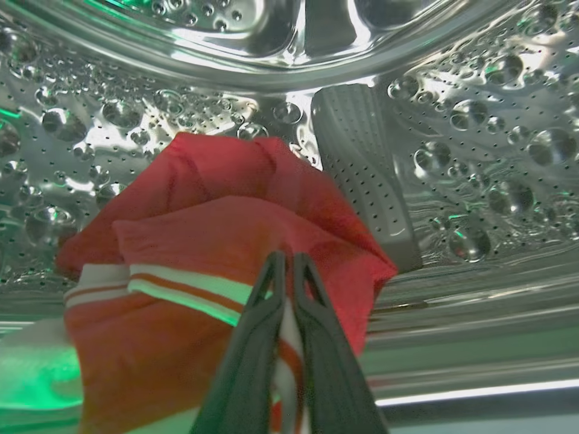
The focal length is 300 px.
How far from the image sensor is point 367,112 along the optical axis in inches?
9.24

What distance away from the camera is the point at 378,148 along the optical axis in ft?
0.720

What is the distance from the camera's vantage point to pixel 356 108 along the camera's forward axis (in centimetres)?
23.6

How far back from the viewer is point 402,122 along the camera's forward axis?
0.246 meters

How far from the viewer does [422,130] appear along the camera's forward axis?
24.0cm

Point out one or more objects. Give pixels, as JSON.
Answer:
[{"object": "washing machine", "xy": [511, 151]}]

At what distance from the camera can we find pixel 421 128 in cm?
24.1

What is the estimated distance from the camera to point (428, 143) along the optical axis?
0.776 feet

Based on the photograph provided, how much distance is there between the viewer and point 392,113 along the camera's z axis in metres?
0.250
